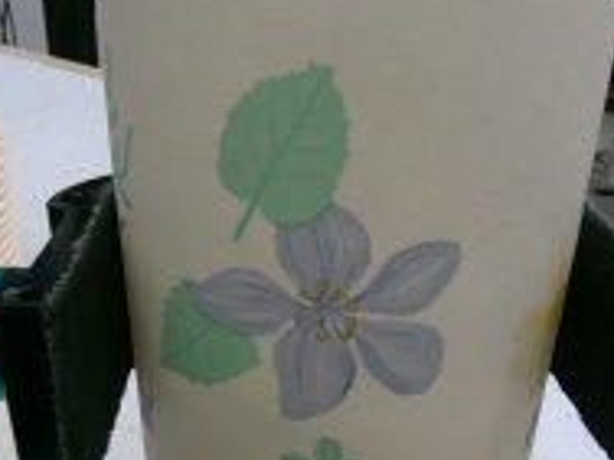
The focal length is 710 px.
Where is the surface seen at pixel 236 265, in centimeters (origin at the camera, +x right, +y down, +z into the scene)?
(-0.6, 0.3, 6.3)

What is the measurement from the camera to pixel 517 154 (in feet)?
0.20

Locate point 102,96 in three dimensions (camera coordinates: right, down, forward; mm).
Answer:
(-173, -113, 599)

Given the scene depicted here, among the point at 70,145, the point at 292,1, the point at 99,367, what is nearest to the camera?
the point at 292,1

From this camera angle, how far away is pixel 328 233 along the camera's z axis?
2.38 inches

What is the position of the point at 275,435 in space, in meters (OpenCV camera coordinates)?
(-0.003, 0.020, 0.067)

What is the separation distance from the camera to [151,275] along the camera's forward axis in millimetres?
70

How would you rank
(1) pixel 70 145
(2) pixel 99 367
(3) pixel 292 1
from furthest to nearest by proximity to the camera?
(1) pixel 70 145 > (2) pixel 99 367 > (3) pixel 292 1

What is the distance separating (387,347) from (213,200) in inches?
0.79

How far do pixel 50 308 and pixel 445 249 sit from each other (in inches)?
1.40

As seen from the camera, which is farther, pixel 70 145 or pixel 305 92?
pixel 70 145

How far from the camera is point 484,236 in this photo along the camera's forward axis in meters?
0.06

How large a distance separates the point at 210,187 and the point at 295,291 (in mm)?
12

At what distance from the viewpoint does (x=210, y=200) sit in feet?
0.20

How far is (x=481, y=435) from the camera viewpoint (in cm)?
7.0

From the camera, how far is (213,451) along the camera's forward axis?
71 millimetres

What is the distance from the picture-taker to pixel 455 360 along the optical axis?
65 mm

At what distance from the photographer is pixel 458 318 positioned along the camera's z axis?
0.06 meters

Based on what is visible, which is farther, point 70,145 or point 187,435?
point 70,145

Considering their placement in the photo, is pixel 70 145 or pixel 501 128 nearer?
pixel 501 128

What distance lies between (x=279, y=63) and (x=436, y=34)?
0.040 ft

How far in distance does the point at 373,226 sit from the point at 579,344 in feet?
0.12
